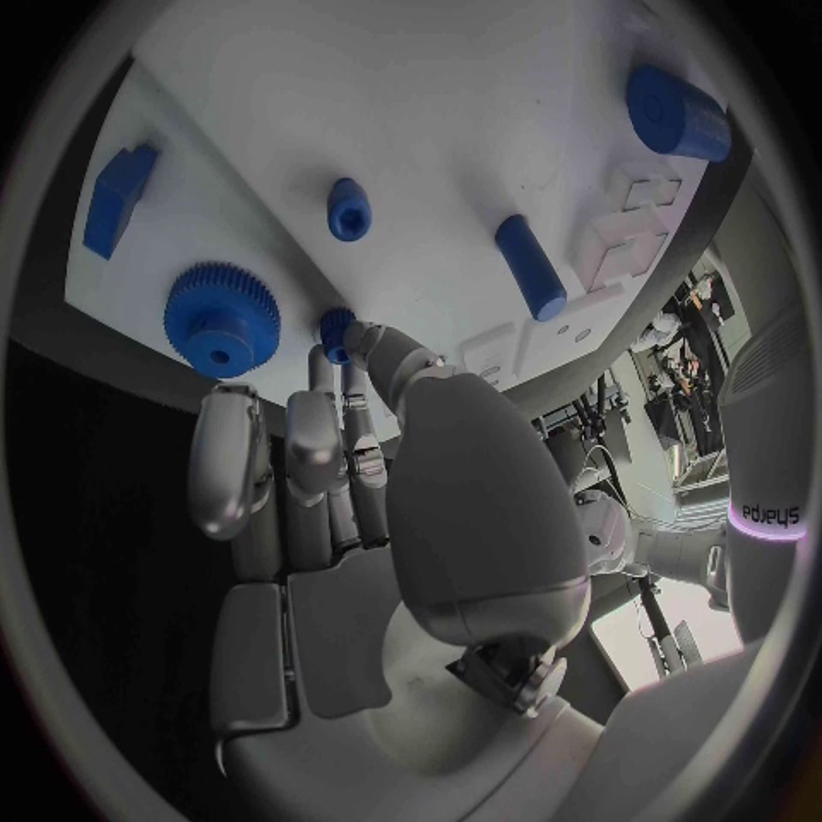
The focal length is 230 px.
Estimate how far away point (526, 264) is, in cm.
7.4
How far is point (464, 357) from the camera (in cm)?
18.9
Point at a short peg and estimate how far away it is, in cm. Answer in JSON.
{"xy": [348, 208], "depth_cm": 5.2}
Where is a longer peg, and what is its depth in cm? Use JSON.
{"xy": [531, 266], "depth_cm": 7.3}
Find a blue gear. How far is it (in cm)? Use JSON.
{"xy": [223, 317], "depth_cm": 7.8}
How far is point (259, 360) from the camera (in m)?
0.114
